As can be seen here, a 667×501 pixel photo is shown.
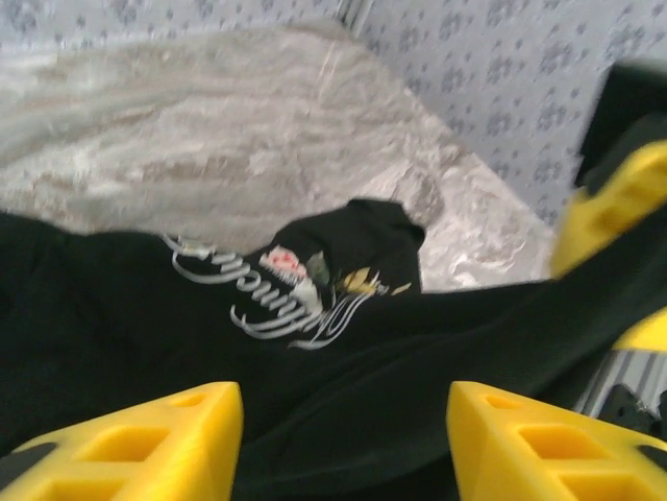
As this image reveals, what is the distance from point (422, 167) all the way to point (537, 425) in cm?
57.0

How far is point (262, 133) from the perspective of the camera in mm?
525

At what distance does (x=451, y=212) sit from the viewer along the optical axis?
0.580 metres

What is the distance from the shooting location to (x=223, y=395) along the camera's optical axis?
0.271 feet

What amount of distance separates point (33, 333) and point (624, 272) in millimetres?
340

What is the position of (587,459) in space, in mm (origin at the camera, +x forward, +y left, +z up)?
(60, -37, -31)

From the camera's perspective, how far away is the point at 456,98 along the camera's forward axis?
29.01 inches

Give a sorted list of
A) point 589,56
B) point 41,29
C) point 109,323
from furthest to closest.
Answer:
point 589,56
point 41,29
point 109,323

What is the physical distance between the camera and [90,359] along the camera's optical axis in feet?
0.933

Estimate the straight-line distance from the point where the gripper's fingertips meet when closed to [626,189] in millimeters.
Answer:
109

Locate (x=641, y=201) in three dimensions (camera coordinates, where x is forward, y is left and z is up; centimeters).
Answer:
(12.6, -9.5, 1.5)

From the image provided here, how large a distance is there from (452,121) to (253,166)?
439mm

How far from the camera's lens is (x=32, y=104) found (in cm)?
42.2

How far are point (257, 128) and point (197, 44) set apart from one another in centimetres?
17.0

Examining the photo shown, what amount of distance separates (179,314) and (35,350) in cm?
9.5

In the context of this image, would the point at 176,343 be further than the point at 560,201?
No

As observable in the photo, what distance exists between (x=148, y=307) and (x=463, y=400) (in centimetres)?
28.4

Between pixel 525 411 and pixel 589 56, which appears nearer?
pixel 525 411

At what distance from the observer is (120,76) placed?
488 mm

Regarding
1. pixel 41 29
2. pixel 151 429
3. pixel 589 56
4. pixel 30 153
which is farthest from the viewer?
pixel 589 56

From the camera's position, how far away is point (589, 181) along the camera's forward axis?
0.443 ft

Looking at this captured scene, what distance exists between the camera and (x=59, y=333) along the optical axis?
0.285 meters

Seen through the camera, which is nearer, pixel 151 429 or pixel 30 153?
pixel 151 429

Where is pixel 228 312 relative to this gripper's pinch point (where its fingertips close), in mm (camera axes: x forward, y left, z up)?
(240, 91, -15)

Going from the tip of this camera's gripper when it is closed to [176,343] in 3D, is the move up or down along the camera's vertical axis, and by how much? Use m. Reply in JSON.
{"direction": "down", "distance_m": 0.035}

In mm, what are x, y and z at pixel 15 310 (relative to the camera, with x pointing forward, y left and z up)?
(293, 235, -43)

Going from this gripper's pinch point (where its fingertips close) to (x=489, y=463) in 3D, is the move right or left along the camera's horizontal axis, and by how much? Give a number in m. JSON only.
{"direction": "right", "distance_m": 0.025}
